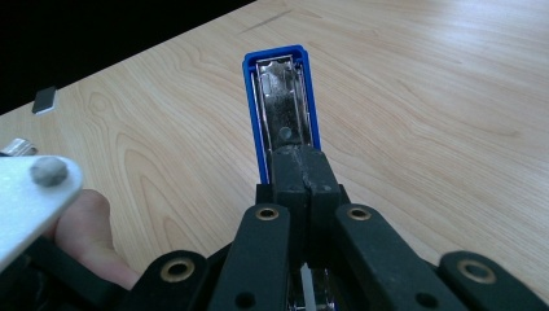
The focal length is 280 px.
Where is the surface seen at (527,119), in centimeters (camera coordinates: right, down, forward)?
(18.5, -2.6, 20.3)

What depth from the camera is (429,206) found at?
0.560 feet

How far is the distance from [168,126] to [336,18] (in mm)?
243

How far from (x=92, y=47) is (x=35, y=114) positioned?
208 millimetres

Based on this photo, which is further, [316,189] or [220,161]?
[220,161]

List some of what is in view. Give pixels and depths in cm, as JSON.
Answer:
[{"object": "raised blue lid", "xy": [281, 97], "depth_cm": 11.9}, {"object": "staple strip", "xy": [44, 100], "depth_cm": 31.8}]

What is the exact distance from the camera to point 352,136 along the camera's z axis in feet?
0.712

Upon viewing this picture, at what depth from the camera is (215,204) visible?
0.195m

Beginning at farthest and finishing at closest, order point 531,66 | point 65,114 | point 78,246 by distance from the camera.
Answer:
point 65,114 > point 531,66 > point 78,246

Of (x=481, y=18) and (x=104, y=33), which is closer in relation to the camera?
(x=481, y=18)

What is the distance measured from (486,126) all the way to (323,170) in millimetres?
184

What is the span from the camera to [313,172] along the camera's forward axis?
0.286 feet

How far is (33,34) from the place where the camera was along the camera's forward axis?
0.409 m

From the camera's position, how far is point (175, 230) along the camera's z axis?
0.186 meters

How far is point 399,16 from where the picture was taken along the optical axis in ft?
1.086

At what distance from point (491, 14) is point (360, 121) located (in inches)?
8.74

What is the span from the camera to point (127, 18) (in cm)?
47.2

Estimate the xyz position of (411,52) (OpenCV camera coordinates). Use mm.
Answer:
(137, -102, 279)
